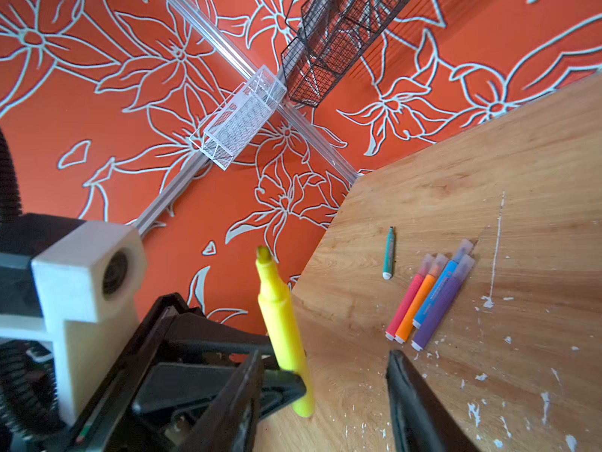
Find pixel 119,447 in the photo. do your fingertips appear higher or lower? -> higher
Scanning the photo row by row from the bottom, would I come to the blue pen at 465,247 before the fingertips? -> no
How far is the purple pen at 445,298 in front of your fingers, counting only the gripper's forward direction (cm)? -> 18.6
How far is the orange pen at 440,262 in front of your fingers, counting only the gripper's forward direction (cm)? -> 24.2
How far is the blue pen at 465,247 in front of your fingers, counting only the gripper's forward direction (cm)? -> 23.6
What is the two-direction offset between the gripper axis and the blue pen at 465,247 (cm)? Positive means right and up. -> [20.0, -10.5]
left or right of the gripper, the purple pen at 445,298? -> right
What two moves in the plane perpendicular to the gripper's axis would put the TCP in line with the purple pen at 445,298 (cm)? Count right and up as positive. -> [15.9, -14.8]
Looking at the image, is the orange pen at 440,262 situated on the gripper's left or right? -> right
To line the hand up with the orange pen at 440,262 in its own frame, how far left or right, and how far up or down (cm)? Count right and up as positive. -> [17.3, -13.4]
